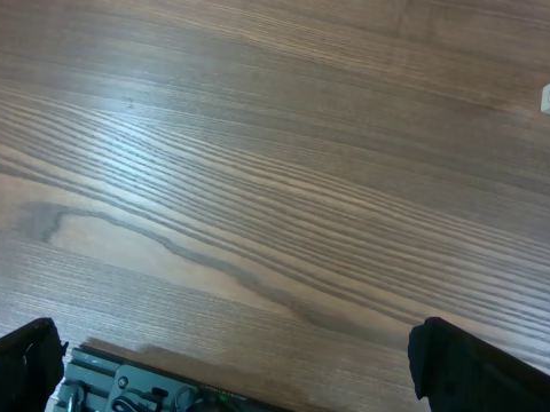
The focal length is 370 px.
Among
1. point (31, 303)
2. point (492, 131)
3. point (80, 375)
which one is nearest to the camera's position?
point (80, 375)

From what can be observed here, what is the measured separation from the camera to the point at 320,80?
1.321 ft

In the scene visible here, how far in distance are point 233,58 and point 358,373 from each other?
1.130 ft

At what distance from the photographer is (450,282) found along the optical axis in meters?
0.379

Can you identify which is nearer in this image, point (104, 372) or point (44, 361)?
point (44, 361)

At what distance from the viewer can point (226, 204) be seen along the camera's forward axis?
37.6 centimetres

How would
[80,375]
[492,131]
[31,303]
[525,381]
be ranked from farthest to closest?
[492,131] > [31,303] > [80,375] > [525,381]

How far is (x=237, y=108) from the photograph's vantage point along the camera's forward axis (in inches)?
15.44

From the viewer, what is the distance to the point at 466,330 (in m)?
0.372

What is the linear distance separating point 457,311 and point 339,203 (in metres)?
0.154

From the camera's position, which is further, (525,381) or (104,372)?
(104,372)

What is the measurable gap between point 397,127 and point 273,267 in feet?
0.638

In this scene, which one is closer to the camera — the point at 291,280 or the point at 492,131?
the point at 291,280

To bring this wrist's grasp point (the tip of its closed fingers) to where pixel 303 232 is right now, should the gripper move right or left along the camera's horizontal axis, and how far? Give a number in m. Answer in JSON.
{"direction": "right", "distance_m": 0.036}

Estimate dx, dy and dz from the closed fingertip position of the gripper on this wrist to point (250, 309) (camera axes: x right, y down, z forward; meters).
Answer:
(-0.015, 0.067, 0.267)

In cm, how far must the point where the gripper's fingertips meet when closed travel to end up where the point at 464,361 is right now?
5.1

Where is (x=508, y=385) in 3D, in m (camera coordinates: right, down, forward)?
(0.041, 0.032, 0.069)

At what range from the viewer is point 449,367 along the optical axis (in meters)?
0.087

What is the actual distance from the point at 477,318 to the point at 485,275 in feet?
0.141

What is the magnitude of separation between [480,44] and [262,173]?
0.909 feet

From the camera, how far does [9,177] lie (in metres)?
0.367

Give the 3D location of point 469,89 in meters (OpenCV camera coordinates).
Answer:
(0.205, -0.123, 0.412)

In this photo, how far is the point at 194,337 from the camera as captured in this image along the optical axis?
354 mm

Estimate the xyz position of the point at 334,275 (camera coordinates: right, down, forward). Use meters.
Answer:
(0.057, 0.068, 0.372)

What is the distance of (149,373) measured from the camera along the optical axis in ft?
1.095

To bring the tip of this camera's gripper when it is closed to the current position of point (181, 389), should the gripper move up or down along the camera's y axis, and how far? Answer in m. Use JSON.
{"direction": "down", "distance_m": 0.133}

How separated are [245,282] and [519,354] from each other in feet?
0.885
